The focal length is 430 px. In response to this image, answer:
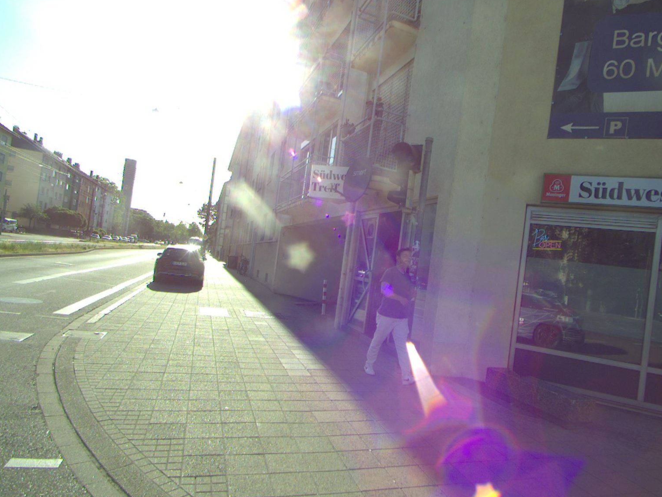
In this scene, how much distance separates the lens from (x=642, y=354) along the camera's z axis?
219 inches

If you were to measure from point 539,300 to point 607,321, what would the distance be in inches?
35.1

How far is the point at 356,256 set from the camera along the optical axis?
979cm

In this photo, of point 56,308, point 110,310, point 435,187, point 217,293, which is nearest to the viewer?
point 435,187

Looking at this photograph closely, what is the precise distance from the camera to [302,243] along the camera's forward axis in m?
17.9

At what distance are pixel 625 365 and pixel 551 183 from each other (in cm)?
258

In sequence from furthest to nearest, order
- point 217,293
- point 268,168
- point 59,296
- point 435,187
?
1. point 268,168
2. point 217,293
3. point 59,296
4. point 435,187

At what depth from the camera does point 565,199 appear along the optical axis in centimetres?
596

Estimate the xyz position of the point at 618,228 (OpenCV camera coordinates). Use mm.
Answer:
(3993, -267, 5818)

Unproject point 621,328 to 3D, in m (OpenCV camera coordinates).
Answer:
(3.96, 1.05, 5.68)

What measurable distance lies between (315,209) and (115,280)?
784 cm

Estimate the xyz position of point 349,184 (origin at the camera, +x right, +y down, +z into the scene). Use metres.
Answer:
(0.35, -1.12, 7.90)

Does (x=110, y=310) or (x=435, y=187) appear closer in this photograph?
(x=435, y=187)

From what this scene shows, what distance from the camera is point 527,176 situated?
20.7ft

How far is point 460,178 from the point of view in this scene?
6390 mm

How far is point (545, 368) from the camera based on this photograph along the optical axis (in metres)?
6.03

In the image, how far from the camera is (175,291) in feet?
47.4

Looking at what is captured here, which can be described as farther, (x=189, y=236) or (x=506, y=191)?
(x=189, y=236)

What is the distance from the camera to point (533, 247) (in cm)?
625

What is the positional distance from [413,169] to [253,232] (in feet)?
73.2

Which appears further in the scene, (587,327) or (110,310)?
(110,310)

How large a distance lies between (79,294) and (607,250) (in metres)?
12.9

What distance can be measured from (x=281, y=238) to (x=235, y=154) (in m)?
42.3
